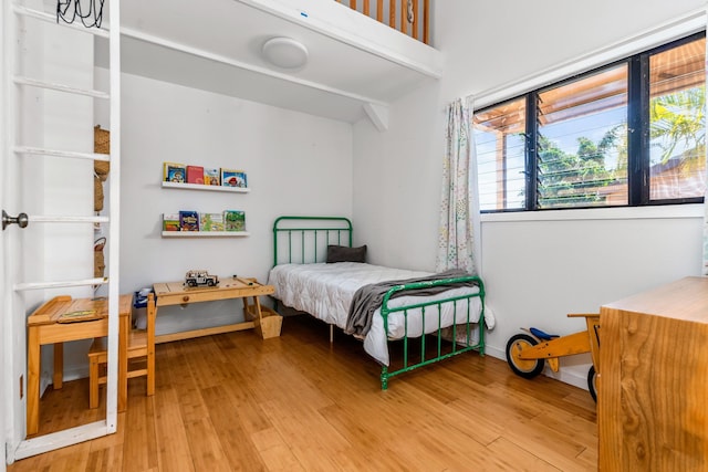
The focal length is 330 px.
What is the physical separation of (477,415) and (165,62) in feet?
11.2

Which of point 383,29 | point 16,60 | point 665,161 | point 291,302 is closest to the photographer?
point 16,60

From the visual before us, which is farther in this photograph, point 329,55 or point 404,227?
point 404,227

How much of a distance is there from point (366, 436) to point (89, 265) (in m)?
1.97

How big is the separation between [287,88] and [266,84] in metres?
0.21

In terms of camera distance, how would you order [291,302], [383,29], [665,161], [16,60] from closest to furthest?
[16,60] → [665,161] → [383,29] → [291,302]

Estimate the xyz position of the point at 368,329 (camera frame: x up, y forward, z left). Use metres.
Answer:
(-0.58, 2.04, -0.09)

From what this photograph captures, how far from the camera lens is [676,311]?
0.78m

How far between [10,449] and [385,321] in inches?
70.4

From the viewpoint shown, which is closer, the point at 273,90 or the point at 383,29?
the point at 383,29

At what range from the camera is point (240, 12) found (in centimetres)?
213

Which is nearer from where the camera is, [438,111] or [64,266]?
[64,266]

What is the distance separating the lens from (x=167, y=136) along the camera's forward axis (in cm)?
313

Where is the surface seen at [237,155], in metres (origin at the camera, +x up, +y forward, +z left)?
(0.85, 3.49, 1.23)

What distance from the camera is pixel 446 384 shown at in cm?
217

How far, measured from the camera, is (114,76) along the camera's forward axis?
60.7 inches

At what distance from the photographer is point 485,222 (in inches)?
104

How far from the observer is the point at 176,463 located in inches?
55.2

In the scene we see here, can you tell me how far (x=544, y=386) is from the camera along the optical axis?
6.93 feet

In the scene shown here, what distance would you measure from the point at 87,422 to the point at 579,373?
9.21ft

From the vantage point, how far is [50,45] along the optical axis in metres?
1.95

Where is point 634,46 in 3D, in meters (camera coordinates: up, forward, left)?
(1.06, 1.86, -1.57)

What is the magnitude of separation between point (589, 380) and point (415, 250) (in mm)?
1701
